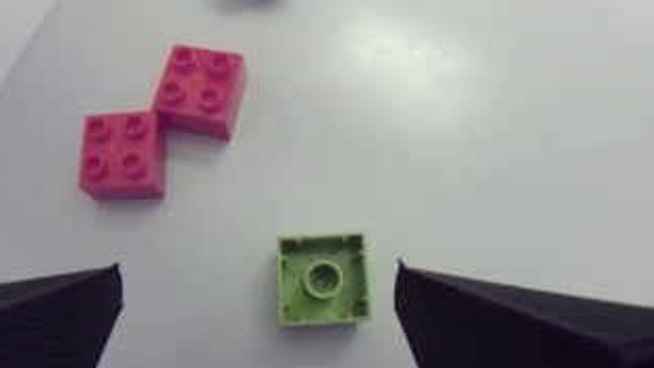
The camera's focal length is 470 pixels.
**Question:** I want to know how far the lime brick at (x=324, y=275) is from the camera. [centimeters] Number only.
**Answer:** 16.8

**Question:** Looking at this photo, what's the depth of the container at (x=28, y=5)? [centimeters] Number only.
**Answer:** 20.9

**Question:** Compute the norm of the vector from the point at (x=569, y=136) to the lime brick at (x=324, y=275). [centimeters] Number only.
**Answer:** 13.8

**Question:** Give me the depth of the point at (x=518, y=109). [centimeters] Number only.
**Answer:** 21.1

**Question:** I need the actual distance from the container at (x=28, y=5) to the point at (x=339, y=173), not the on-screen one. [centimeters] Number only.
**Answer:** 19.4

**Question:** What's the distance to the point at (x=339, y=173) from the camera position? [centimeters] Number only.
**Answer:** 19.5

